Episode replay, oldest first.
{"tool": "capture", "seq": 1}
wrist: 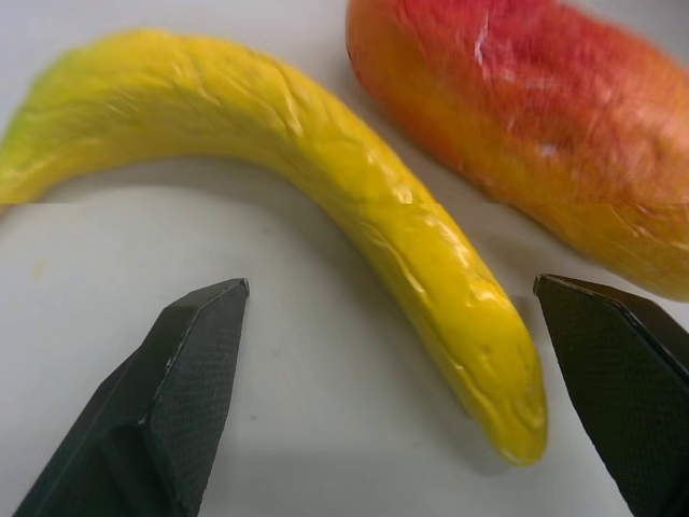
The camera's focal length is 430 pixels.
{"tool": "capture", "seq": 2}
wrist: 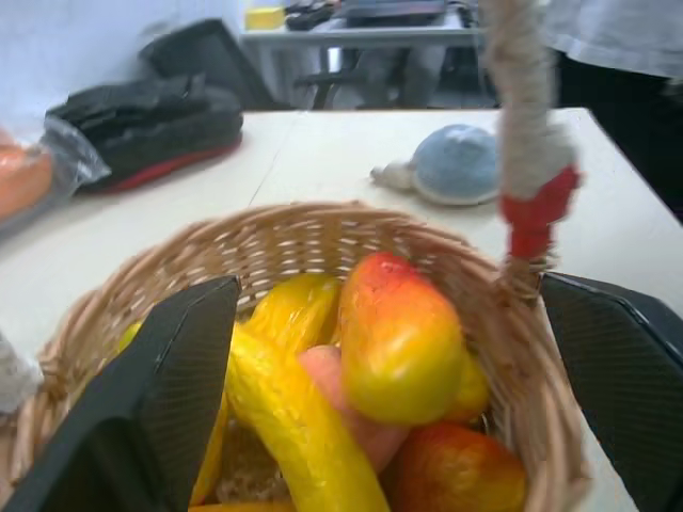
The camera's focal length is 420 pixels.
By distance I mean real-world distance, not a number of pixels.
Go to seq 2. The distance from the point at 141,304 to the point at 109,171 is 34.8 centimetres.
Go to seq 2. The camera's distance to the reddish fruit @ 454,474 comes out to 14.9 centimetres.
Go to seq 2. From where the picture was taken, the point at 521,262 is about 14.2 centimetres away.
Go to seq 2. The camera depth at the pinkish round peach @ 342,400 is 16.0 centimetres.
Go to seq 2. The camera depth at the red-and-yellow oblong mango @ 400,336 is 15.2 centimetres.
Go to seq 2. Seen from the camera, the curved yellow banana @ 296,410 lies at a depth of 14.7 centimetres.
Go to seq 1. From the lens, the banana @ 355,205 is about 9.1 centimetres away.
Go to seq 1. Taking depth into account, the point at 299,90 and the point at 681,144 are 7.7 centimetres apart.
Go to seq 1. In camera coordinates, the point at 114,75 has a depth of 9.4 centimetres.
